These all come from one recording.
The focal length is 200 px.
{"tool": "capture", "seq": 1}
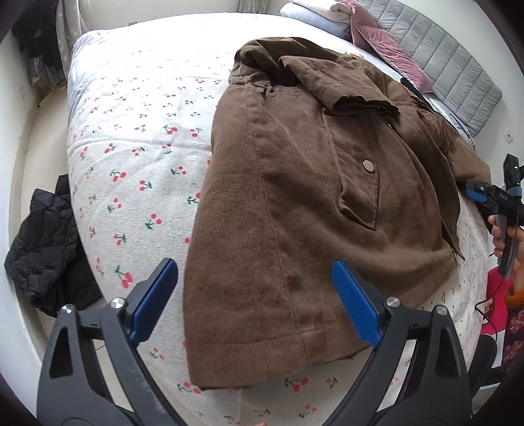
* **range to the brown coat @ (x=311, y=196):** 13 cm.
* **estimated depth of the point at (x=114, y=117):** 18 cm.
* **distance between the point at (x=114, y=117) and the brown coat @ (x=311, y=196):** 23 cm.
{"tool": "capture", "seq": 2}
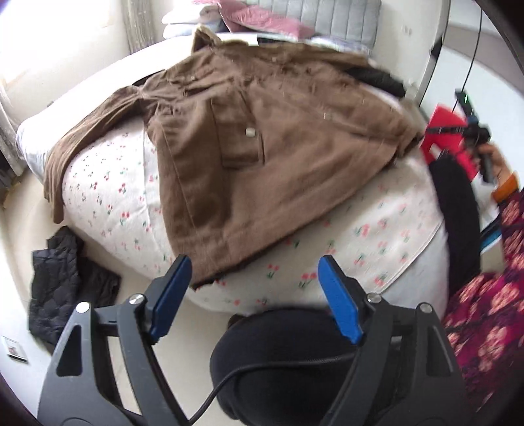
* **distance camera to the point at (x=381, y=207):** 22 cm.
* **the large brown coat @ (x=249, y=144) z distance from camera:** 25 cm.
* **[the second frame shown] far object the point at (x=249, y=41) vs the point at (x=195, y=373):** The point at (x=249, y=41).
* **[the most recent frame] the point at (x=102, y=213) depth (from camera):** 23 cm.
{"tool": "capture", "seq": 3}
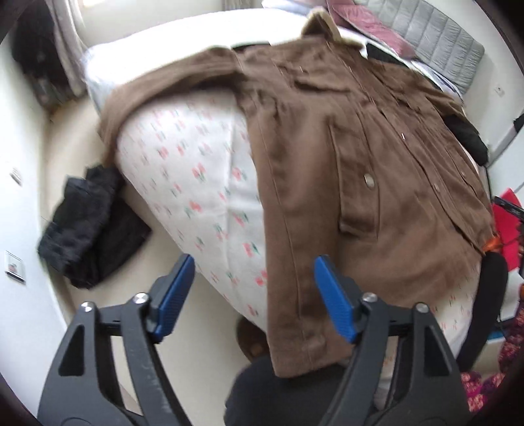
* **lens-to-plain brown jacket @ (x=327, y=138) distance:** 22 cm.
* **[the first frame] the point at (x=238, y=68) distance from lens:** 25 cm.
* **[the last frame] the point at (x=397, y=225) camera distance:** 18 cm.
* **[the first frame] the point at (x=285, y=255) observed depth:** 11 cm.
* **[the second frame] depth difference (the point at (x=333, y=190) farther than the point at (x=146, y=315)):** 15 cm.
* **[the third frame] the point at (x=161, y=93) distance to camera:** 27 cm.
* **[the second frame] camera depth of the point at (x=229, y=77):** 37 cm.
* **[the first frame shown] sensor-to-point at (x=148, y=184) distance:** 14 cm.
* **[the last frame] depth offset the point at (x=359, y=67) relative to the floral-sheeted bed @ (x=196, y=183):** 16 cm.
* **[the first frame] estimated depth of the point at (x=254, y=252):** 10 cm.
